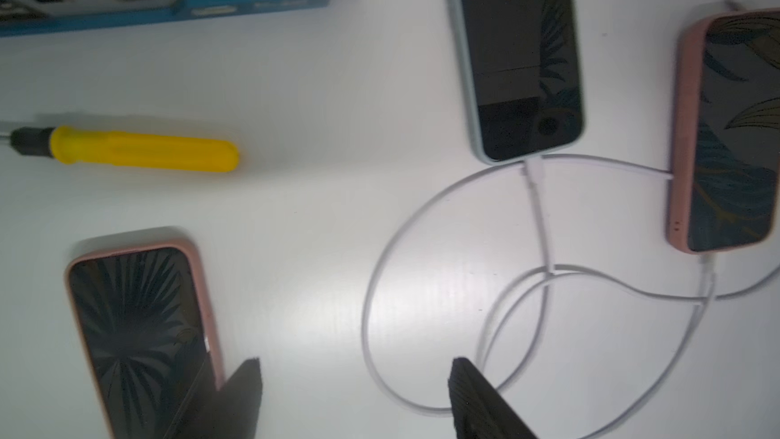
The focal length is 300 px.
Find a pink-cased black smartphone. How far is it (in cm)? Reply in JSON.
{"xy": [138, 297], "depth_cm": 18.1}
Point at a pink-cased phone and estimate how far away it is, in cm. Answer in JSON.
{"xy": [696, 62], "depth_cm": 19.4}
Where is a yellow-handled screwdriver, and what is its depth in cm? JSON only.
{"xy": [67, 144], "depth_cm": 15.9}
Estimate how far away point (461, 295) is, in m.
0.214
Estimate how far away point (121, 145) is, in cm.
16.2
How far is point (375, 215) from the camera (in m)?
0.199
